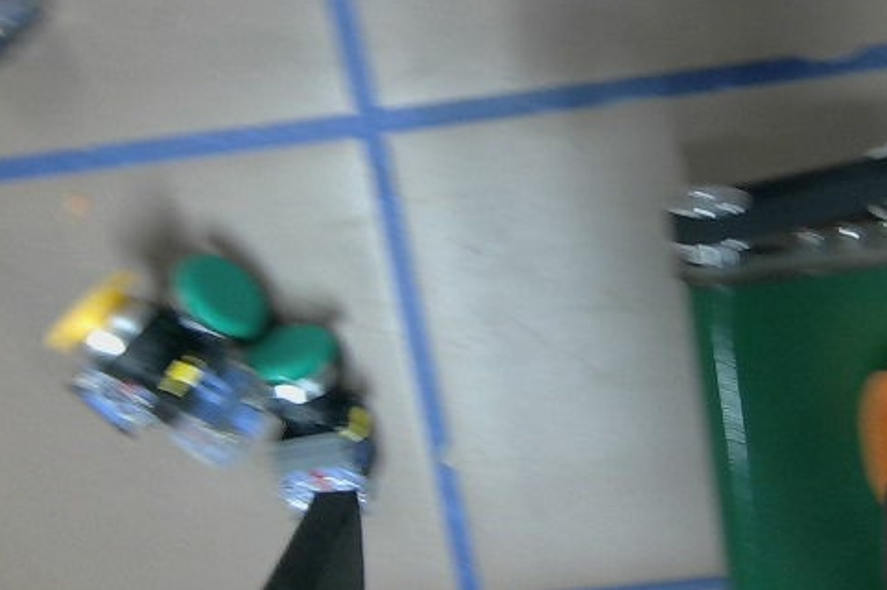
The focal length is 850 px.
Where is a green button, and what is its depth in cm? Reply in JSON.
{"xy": [214, 288], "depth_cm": 35.3}
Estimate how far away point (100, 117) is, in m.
0.35
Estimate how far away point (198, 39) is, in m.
0.34
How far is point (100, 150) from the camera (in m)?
0.35
